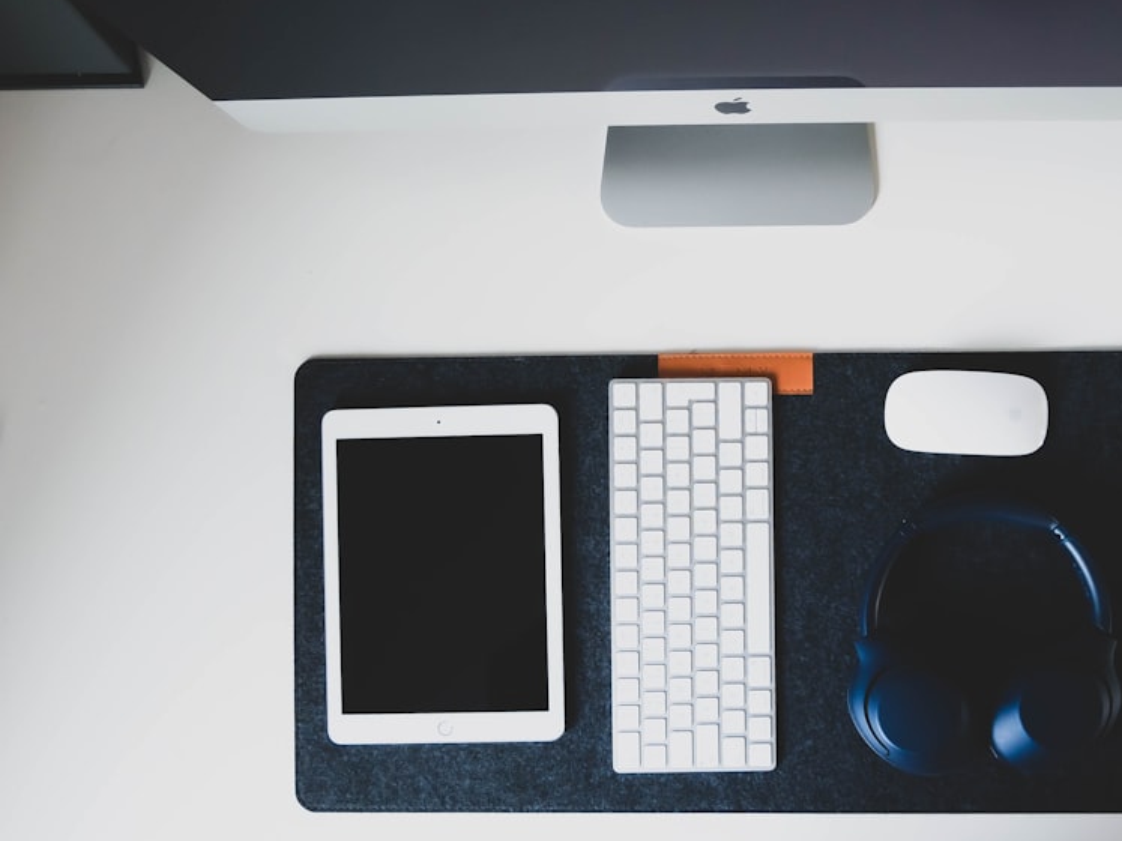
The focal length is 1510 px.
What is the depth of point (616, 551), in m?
1.084
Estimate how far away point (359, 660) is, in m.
1.082
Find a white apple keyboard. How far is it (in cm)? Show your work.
Pixel: (691, 574)
Opposite edges: (685, 379), (694, 769)
Apparent size = √((694 - 685)² + (769 - 379)²) = 390 px
Real size ≈ 28.1 cm
Depth = focal length · real size / apparent size = 1510 · 28.1 / 390 = 108.8 cm
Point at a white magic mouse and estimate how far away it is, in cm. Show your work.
Pixel: (966, 413)
Opposite edges: (886, 410), (1047, 416)
Apparent size = √((1047 - 886)² + (416 - 410)²) = 161 px
Real size ≈ 11.3 cm
Depth = focal length · real size / apparent size = 1510 · 11.3 / 161 = 106.0 cm
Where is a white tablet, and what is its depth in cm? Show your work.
Pixel: (443, 572)
Opposite edges: (437, 407), (446, 741)
Apparent size = √((446 - 437)² + (741 - 407)²) = 334 px
Real size ≈ 23.9 cm
Depth = focal length · real size / apparent size = 1510 · 23.9 / 334 = 108.1 cm
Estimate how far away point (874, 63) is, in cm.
90.6
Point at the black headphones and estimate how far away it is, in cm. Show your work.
Pixel: (968, 715)
Opposite edges: (850, 691), (1115, 652)
Apparent size = √((1115 - 850)² + (691 - 652)²) = 268 px
Real size ≈ 18.2 cm
Depth = focal length · real size / apparent size = 1510 · 18.2 / 268 = 102.5 cm
